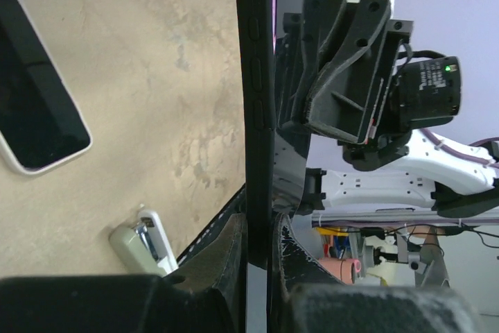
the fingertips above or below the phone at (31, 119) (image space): below
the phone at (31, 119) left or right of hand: left
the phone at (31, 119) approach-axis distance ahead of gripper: 12.4 cm
